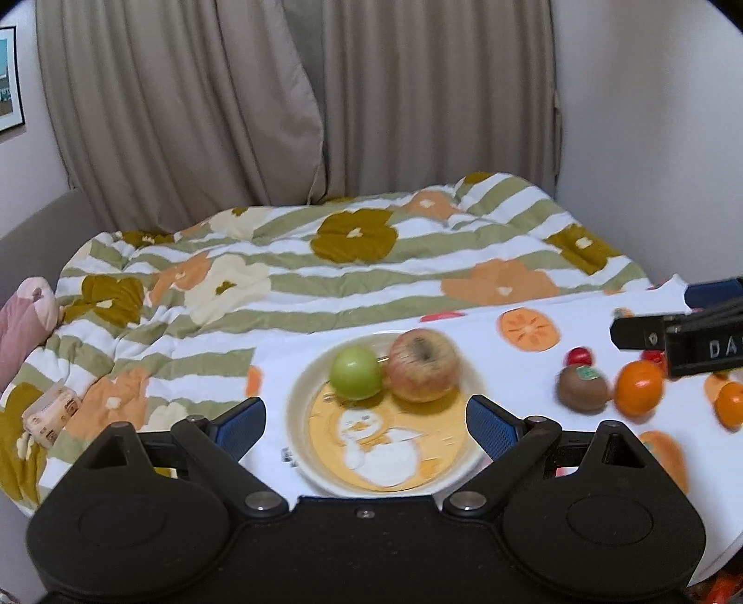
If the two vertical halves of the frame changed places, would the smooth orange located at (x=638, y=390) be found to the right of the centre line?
no
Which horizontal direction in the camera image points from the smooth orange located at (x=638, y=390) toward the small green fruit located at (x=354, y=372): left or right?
left
